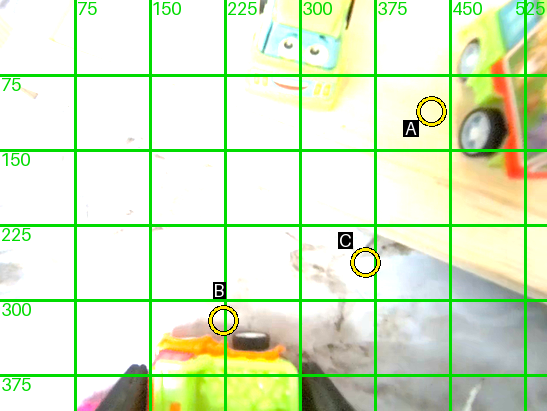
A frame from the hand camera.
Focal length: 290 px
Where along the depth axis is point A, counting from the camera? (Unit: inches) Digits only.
4.1
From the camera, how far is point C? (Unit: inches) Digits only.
4.4
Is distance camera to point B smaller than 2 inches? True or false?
False.
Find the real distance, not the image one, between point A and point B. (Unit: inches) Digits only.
3.8
